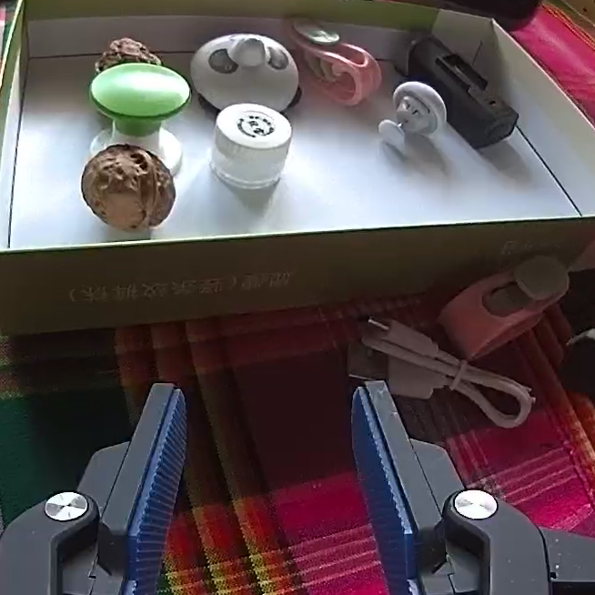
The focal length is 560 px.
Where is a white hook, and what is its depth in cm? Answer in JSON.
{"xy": [413, 111], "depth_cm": 22.5}
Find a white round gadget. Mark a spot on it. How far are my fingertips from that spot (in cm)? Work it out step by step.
Where the fingertips would meet: at (265, 401), depth: about 13.1 cm
White round gadget: at (245, 70), depth: about 21.6 cm
Forward = object depth - fingertip depth = 21.6 - 13.1 = 8.5 cm
Right of the fingertips: about -0.8 cm
Down from the fingertips: about -10.9 cm
Distance = sqrt(forward^2 + right^2 + down^2) = sqrt(8.5^2 + (-0.8)^2 + (-10.9)^2) = 13.8 cm
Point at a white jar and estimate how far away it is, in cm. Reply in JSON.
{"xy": [251, 143], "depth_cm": 18.5}
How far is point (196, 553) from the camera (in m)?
0.120
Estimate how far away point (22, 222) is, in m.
0.167
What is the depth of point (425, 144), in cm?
23.8
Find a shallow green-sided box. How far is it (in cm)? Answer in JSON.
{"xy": [267, 279], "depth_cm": 15.1}
